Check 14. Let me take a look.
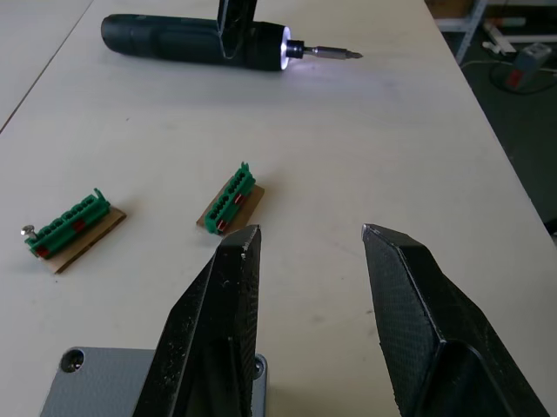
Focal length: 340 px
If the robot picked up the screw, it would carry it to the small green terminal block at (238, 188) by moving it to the right in the frame.
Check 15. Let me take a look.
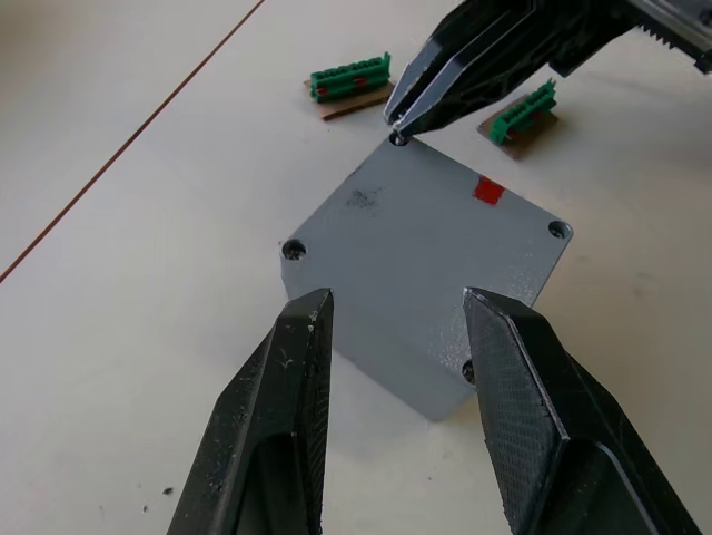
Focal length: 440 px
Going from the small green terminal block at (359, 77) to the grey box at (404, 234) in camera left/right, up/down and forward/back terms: 1.4 cm to the right, 9.3 cm down and 9.4 cm back.
